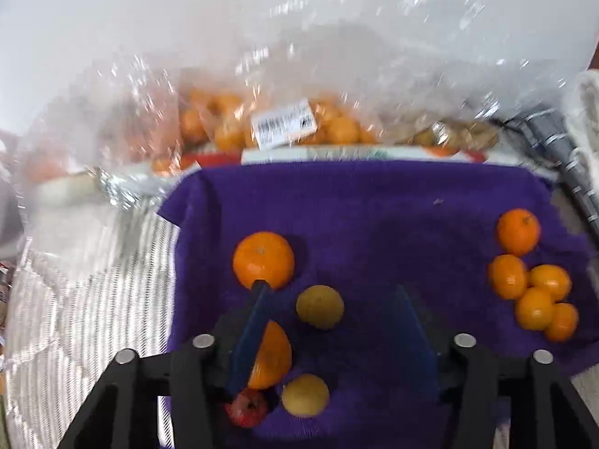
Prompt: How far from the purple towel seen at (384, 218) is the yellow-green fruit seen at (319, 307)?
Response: My estimate is 9.9 centimeters.

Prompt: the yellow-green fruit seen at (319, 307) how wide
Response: Approximately 2.9 centimeters.

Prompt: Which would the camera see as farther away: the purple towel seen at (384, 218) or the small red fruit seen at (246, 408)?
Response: It would be the purple towel.

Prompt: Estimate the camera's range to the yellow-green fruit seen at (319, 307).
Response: The yellow-green fruit seen at (319, 307) sits about 15.7 centimeters away.

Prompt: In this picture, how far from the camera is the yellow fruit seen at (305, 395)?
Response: 12.6 centimeters, roughly.

